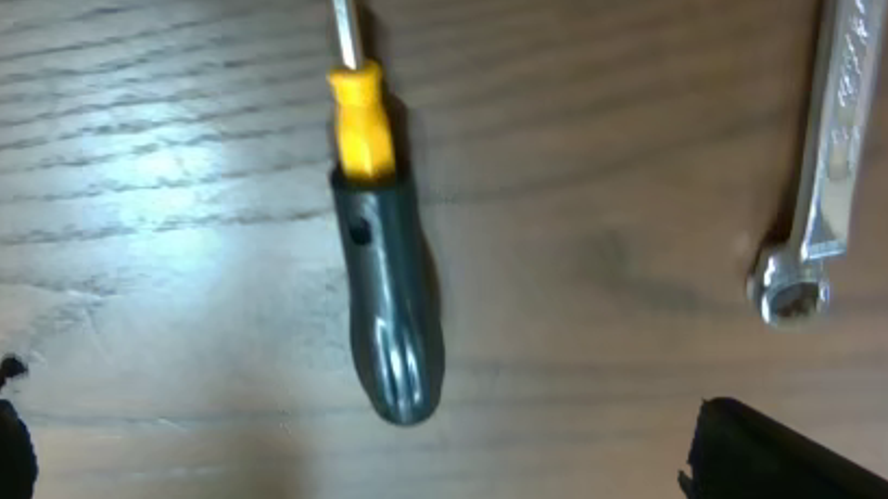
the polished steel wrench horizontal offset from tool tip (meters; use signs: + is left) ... -0.111
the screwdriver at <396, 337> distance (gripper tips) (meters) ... 0.072
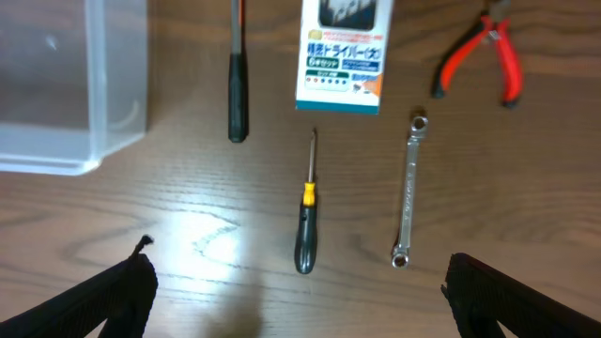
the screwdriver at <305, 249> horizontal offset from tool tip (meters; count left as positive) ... -0.007
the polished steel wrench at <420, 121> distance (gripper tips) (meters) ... 0.249
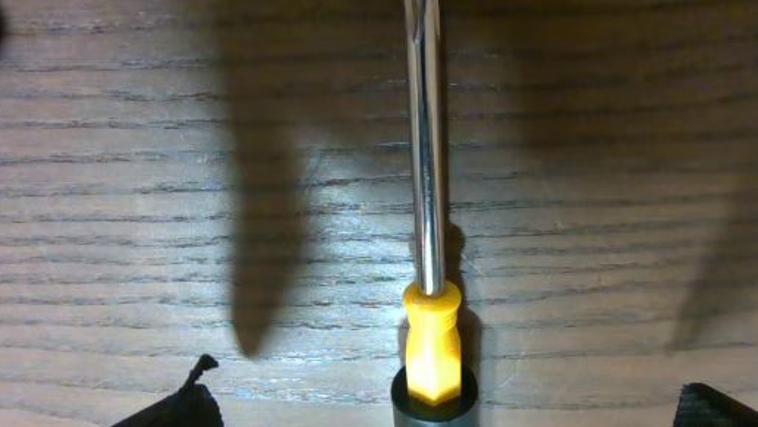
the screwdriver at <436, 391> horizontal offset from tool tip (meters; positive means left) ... 0.001
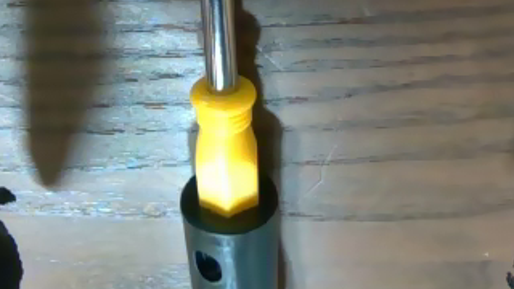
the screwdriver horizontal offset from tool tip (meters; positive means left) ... 0.005
